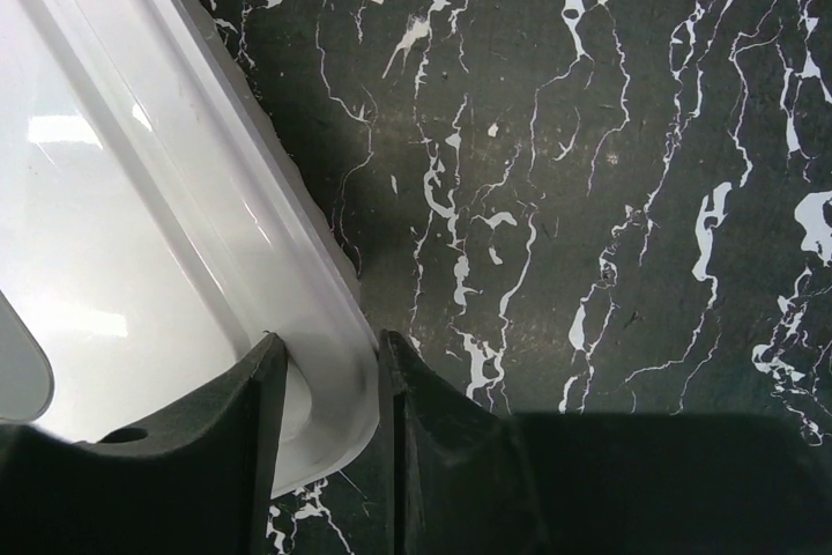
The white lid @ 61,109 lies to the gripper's left.
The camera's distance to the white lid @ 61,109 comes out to 13.5 centimeters.
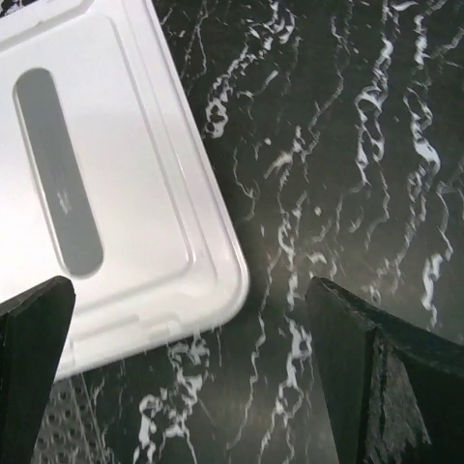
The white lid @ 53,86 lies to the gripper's left.
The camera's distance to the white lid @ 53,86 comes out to 32.1 centimeters.
